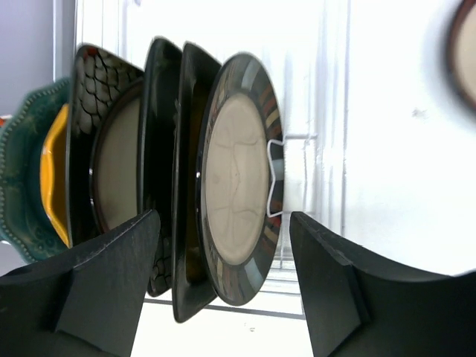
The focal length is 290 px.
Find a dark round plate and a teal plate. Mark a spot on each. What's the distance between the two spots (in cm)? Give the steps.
Dark round plate: pixel (235, 282), depth ≈ 24.5 cm
Teal plate: pixel (27, 228), depth ≈ 24.9 cm
Difference in the image plane ≈ 18.6 cm
Depth difference = 24.9 − 24.5 = 0.4 cm
Straight-line distance = √(difference in the image plane² + depth difference²) = √(18.6² + 0.4²) = 18.6 cm
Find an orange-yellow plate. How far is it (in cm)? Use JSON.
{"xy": [53, 154], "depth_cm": 22.7}
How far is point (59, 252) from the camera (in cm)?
27.3
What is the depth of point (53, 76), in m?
0.435
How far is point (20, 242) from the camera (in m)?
0.241
